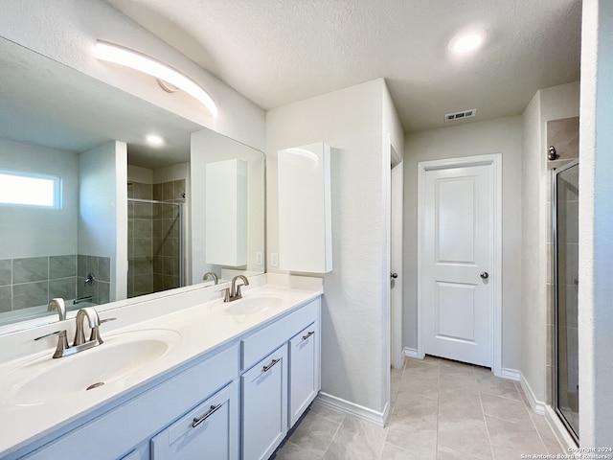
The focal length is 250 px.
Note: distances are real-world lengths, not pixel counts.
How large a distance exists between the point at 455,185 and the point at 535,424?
1.91m

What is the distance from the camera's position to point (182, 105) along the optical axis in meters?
1.45

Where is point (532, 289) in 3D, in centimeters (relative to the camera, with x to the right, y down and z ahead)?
(174, 46, 192)

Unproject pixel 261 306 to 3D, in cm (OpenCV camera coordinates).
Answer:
(-33, 54, 178)

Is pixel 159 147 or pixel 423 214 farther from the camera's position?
pixel 423 214

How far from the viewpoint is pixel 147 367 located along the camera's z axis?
0.83 m

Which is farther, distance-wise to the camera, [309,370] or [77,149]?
[309,370]

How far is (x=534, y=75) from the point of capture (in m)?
1.62

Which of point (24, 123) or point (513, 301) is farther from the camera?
point (513, 301)

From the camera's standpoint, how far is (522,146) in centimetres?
216

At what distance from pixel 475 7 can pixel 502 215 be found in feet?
5.72

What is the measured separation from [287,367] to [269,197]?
4.20 ft

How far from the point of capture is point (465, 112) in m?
2.13

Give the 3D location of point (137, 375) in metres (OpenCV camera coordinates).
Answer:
(-0.53, 0.46, 0.78)

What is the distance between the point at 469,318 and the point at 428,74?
7.14 feet

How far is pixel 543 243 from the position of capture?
173cm

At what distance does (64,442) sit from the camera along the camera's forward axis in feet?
2.03

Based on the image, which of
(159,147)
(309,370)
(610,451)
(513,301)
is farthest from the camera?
(513,301)

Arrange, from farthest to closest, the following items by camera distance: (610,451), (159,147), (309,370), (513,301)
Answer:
(513,301) → (309,370) → (159,147) → (610,451)

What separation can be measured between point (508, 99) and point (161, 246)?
8.76ft

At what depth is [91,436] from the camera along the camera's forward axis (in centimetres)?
66

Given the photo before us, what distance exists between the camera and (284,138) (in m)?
2.04

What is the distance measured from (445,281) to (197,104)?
2.63 m
